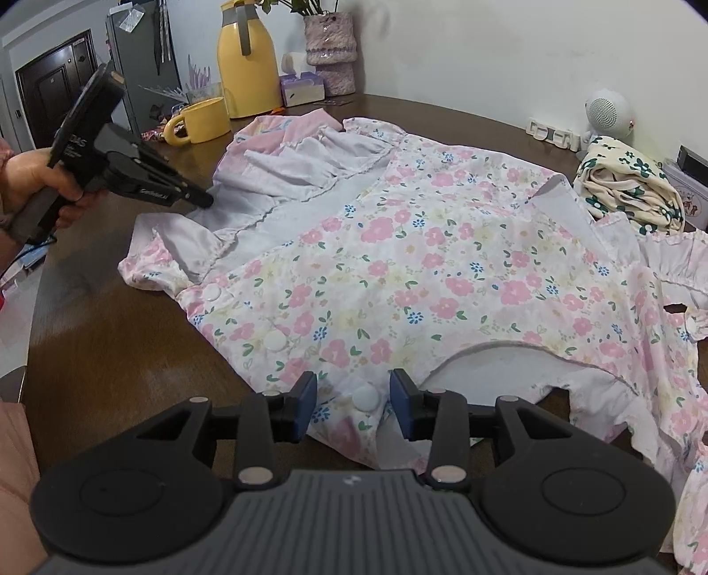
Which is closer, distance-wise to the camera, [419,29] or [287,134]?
[287,134]

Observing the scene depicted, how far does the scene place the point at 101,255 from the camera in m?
0.315

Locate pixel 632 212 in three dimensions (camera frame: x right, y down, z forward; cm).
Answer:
(29.6, -9.0, 24.9)

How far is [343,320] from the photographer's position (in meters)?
0.183

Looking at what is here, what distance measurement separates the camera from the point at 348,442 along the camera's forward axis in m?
0.137

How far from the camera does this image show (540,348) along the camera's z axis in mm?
160

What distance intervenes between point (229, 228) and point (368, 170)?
0.514 ft

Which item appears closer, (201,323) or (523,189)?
(201,323)

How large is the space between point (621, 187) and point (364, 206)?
27.6cm

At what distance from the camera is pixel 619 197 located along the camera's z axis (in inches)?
9.94

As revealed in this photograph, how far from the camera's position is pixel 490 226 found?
9.25 inches

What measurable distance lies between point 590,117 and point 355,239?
0.429m

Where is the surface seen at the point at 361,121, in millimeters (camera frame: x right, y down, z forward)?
(12, -236, 400)

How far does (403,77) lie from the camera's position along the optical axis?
655 mm

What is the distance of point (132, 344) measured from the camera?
0.212 m

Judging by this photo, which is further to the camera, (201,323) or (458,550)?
(201,323)

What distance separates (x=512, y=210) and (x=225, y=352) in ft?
0.833

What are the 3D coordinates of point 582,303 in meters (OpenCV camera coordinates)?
(0.159, 0.004, 0.189)

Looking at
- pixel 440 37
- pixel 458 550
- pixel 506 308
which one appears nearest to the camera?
pixel 458 550

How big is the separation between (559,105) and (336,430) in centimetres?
60.4

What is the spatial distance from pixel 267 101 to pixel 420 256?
26.21 inches

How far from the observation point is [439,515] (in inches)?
1.77

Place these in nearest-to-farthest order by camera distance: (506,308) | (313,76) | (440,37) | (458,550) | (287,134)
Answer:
(458,550) < (506,308) < (287,134) < (440,37) < (313,76)
